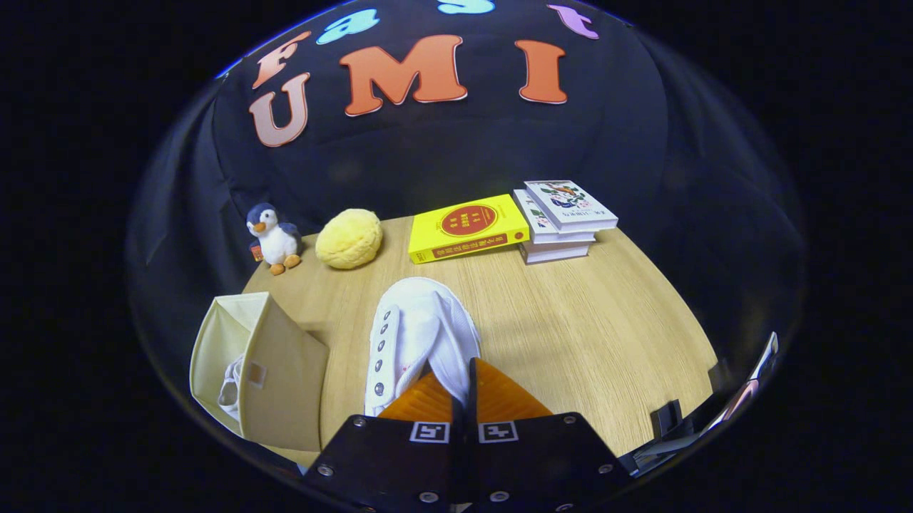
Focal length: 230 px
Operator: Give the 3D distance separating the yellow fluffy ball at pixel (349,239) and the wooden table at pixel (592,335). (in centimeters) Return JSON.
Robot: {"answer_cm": 50.6}
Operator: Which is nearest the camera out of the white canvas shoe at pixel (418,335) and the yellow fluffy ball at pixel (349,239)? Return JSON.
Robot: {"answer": "white canvas shoe"}
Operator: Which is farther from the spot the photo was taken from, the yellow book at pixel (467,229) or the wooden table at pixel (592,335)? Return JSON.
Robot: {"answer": "yellow book"}
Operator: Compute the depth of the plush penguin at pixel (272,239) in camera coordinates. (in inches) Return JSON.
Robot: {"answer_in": 19.2}
